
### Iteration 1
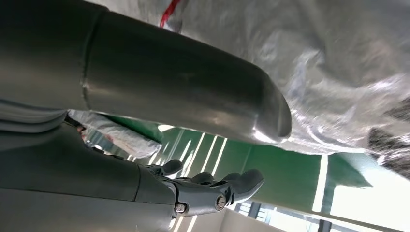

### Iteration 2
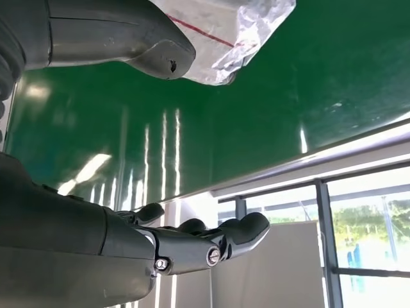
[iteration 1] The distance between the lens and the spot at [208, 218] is 3.56m.
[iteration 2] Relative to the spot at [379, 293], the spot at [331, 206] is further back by 0.45m.
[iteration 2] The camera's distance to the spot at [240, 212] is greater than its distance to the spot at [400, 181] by 1.17m.
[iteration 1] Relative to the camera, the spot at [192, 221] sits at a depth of 3.44m.
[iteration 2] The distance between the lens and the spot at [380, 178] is 2.85m.
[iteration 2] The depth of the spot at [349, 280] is 2.85m.
